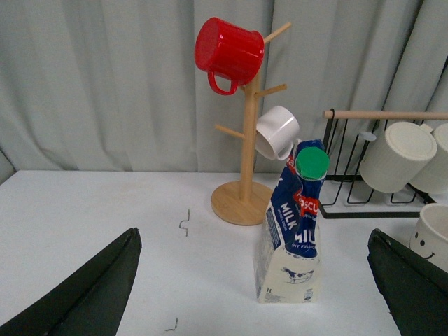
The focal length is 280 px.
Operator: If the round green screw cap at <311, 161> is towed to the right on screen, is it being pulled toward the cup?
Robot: No
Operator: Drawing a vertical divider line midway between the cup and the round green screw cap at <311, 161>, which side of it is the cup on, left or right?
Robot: Left
